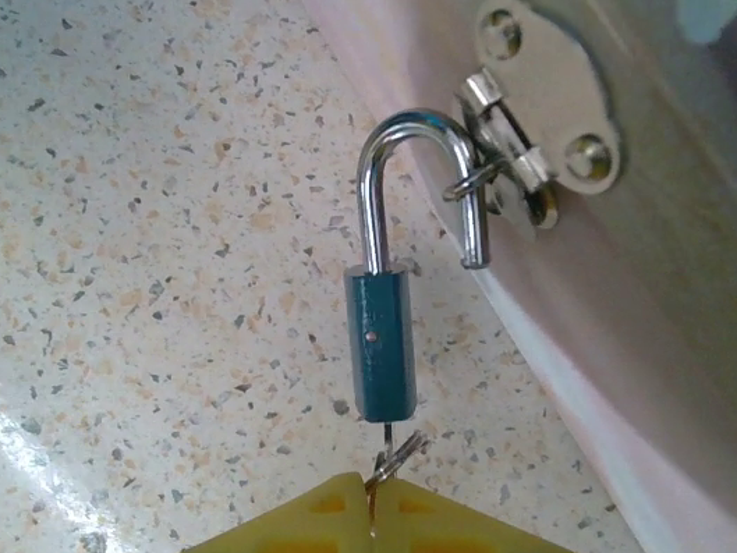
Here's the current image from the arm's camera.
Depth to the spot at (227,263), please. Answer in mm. It's roughly 129 millimeters from the lens.
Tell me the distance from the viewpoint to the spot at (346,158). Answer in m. 0.134 meters or so.
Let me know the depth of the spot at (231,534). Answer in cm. I'd estimate 7.0 centimeters.
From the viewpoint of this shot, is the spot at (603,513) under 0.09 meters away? nope
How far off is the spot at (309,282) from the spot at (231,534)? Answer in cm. Approximately 6.7 centimeters.
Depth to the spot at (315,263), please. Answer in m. The spot at (315,263) sits about 0.130 meters away.
